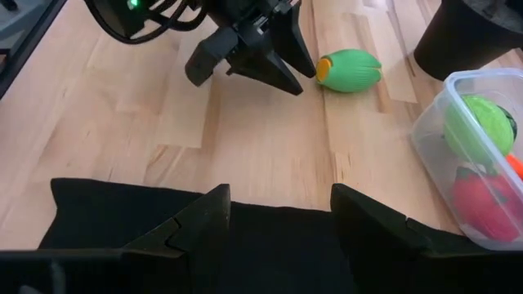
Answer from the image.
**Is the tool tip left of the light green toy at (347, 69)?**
yes

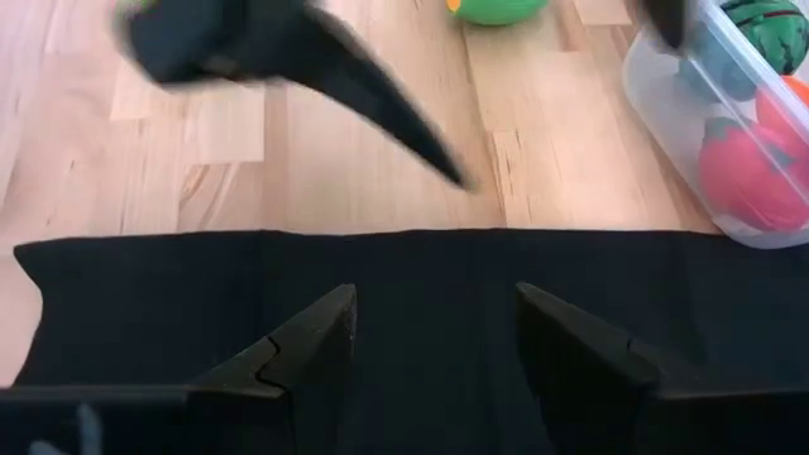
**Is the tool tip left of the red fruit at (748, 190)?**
yes

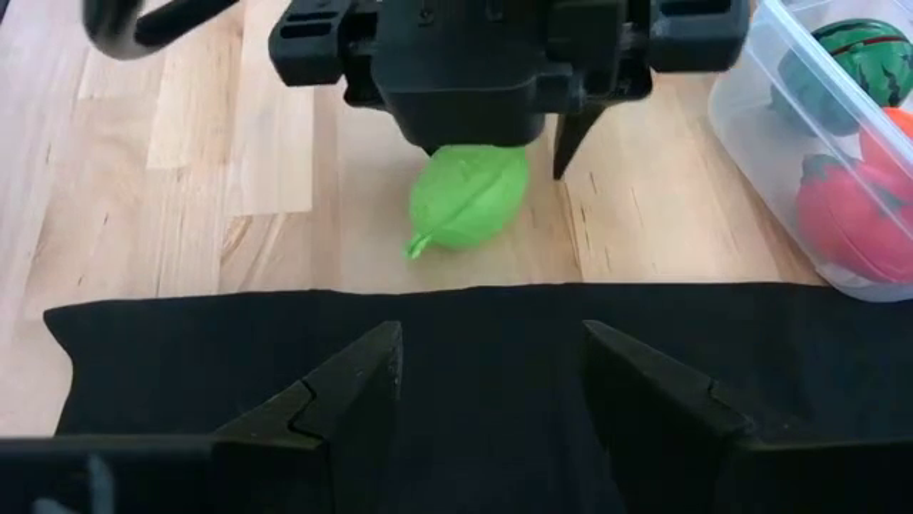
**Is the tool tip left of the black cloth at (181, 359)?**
no

